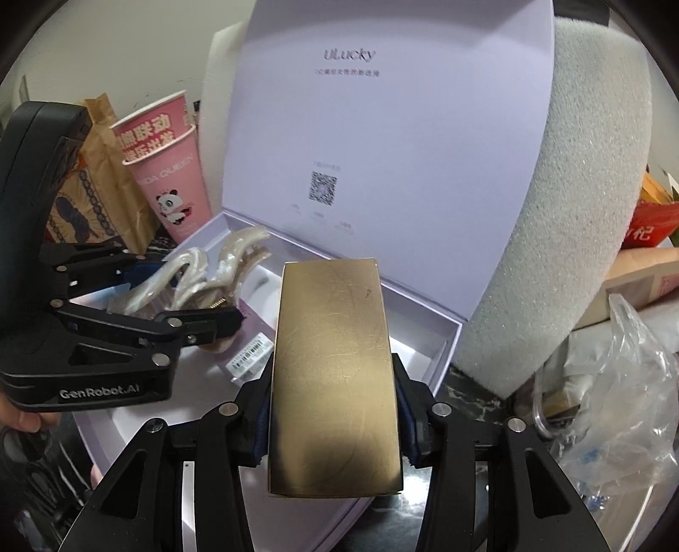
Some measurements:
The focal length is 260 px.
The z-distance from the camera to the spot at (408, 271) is 5.8 inches.
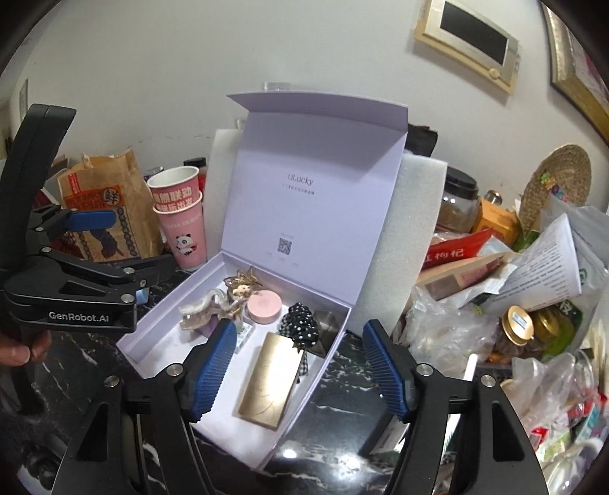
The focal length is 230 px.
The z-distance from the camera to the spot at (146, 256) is 14.4 inches.
